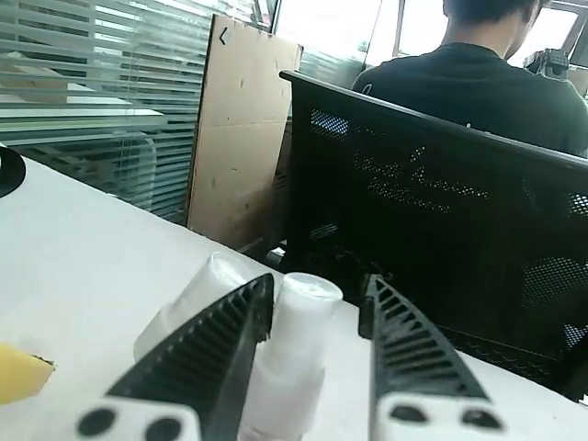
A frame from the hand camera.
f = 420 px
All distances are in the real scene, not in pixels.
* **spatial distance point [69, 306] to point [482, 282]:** 0.431 metres
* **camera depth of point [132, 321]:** 0.331 metres
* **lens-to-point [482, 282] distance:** 0.491 metres
